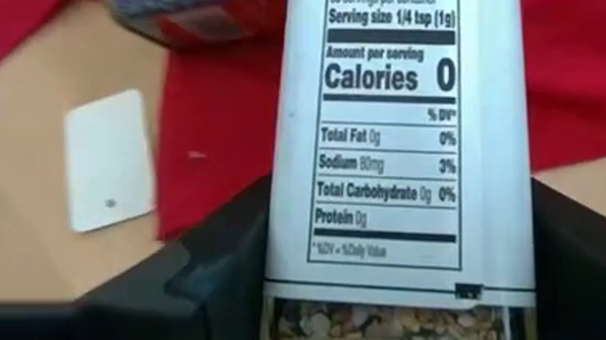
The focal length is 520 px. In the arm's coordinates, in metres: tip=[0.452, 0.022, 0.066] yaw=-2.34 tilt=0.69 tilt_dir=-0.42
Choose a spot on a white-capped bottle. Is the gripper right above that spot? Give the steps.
White-capped bottle: at (396, 106)
Spot straight below the gripper: (394, 194)
Error right in the picture ≈ 0.006 m
Error up in the picture ≈ 0.011 m
Picture right, in the arm's axes = (cos(yaw), sin(yaw)) = (cos(-2.34), sin(-2.34)) = (-0.696, -0.718)
Picture up, in the arm's axes = (-sin(yaw), cos(yaw)) = (0.718, -0.696)
Move = error right × picture right + error up × picture up = 0.006 × (-0.696, -0.718) + 0.011 × (0.718, -0.696) = (0.004, -0.012) m
New position = tip + move = (0.452, 0.022) + (0.004, -0.012) = (0.456, 0.010) m
Length of the move = √(0.004² + (-0.012)²) = 0.013 m
Lined up (within 0.02 m)? 0.013 < 0.02, so yes
